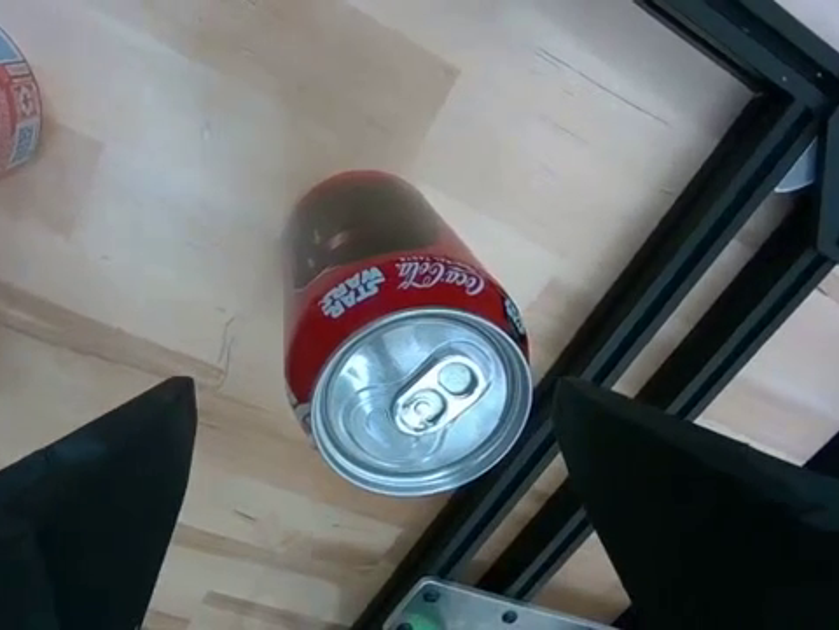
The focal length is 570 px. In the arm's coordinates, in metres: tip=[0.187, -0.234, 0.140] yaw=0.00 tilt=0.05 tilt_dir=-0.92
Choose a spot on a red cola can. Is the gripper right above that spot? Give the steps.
Red cola can: at (406, 347)
Going straight down, the gripper lands at: (378, 352)
Offset right in the picture ≈ 0.007 m
Offset up in the picture ≈ 0.001 m
Picture right, in the arm's axes = (cos(yaw), sin(yaw)) = (cos(0.00), sin(0.00)) = (1.000, 0.000)
Picture up, in the arm's axes = (-sin(yaw), cos(yaw)) = (0.000, 1.000)
Move = offset right · picture right + offset up · picture up = 0.007 · (1.000, 0.000) + 0.001 · (0.000, 1.000) = (0.007, 0.001) m
Target = tip + move = (0.187, -0.234) + (0.007, 0.001) = (0.194, -0.233) m
Distance to move = √(0.007² + 0.001²) = 0.007 m
Lined up (within 0.02 m)? 0.007 < 0.02, so yes
